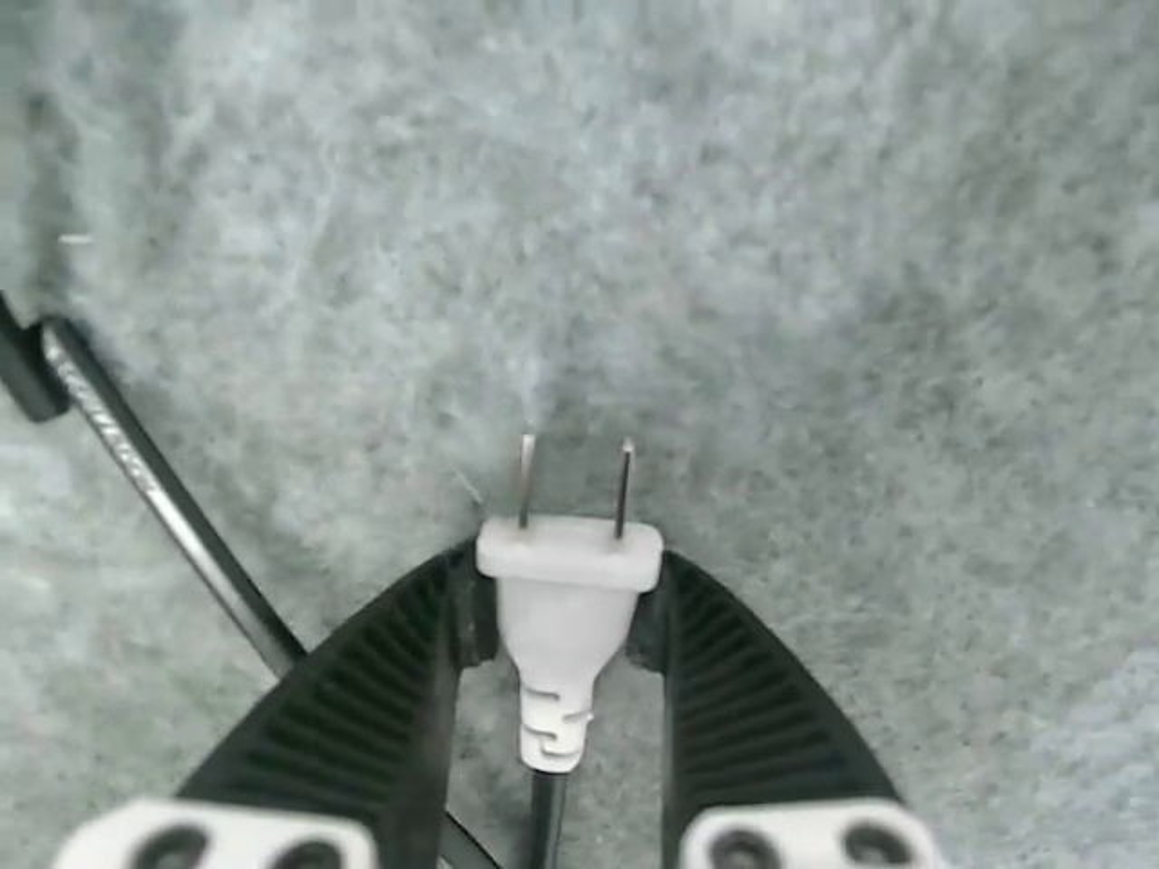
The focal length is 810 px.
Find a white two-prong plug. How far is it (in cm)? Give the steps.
Position in the image: (573, 574)
Opposite edges: (476, 560), (629, 626)
Span in pixels = sqrt((629 - 476)^2 + (626 - 560)^2) = 167 px
True span ≈ 2.5 cm
Depth = focal length * true span / span in pixels = 810 * 2.5 / 167 = 12.1 cm
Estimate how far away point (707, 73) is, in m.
0.105
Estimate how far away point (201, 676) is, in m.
0.135
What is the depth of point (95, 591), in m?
0.128
